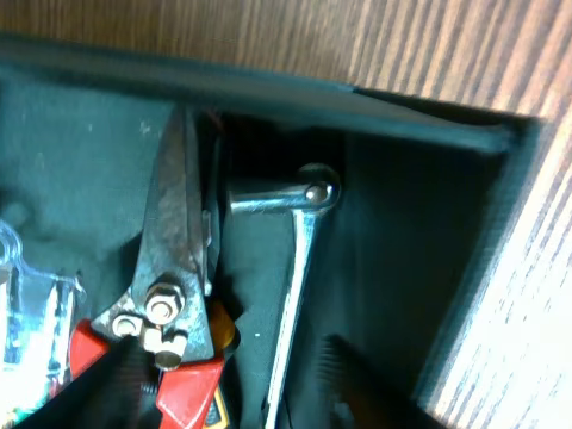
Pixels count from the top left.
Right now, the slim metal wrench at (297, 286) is 2 in from the gripper tips.
